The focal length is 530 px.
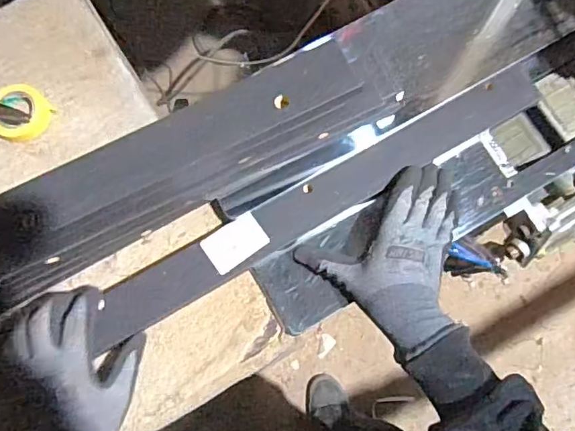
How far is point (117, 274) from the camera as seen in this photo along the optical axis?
563 mm

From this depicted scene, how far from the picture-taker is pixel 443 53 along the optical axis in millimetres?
591

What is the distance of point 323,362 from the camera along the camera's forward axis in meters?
1.47

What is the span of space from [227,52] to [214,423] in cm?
106.7

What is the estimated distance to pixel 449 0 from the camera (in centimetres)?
61.0

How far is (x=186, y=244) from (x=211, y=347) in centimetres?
11.0

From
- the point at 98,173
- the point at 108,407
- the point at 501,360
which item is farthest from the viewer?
the point at 501,360

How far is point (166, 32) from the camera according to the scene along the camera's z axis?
1.59 meters

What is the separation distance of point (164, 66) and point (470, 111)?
1.25 meters

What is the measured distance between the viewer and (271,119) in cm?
43.3

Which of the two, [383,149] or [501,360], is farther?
[501,360]

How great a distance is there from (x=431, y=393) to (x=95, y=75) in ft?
1.63

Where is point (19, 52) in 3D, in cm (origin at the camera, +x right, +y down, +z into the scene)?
(-31.3, -19.1, 63.6)

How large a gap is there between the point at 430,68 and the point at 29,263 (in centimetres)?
45.0

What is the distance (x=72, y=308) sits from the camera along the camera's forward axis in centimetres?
50.3

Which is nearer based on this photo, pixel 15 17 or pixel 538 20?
pixel 538 20

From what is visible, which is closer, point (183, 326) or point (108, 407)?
point (108, 407)

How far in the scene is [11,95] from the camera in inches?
23.91

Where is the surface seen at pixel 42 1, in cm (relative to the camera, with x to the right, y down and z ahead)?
(-29.3, -25.7, 65.0)

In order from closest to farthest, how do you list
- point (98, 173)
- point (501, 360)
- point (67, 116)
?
point (98, 173)
point (67, 116)
point (501, 360)

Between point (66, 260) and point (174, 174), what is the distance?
0.15 m

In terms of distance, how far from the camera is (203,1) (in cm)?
163.8

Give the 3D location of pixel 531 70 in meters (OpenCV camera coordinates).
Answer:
(0.276, -0.164, 0.589)
